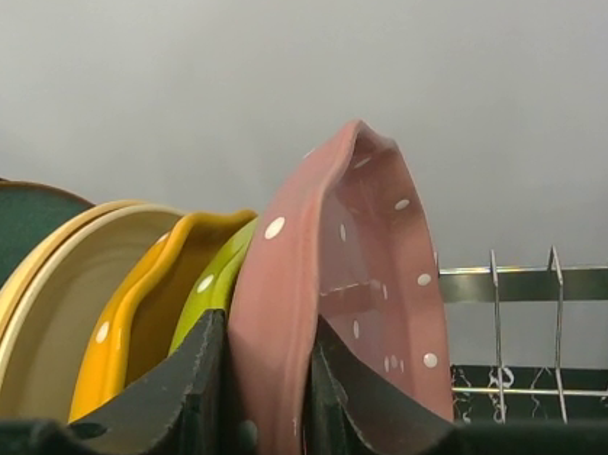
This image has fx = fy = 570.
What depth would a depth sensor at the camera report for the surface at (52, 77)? The camera is 48.1 cm from the surface at (52, 77).
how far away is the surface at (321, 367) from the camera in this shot Estimated at 10.2 cm.
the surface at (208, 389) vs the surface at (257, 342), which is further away My answer is the surface at (257, 342).
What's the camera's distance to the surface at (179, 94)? Close to 47.2 cm.
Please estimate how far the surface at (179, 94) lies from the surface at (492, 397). The distance is about 47.2 cm.
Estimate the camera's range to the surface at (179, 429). Looks like 7.4 cm.
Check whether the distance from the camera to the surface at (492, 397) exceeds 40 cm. Yes
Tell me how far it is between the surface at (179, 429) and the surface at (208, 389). Roughly 2.3 cm in a straight line.
